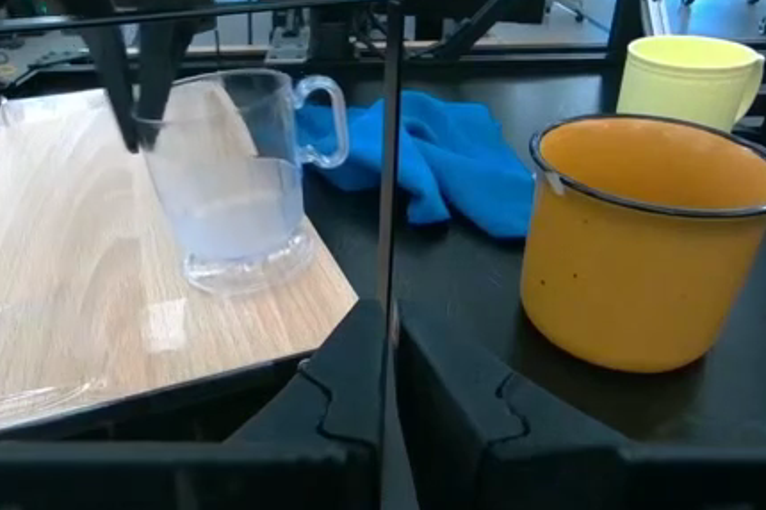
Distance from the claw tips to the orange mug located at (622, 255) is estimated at 18cm.
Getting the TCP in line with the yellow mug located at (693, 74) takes 25cm to the right and 2cm up.
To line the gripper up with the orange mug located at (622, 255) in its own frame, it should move 12cm to the right and 4cm down.
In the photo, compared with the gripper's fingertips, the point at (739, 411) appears lower.
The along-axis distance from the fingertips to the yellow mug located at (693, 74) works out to 33cm.
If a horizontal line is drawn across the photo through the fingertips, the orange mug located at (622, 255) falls above it.
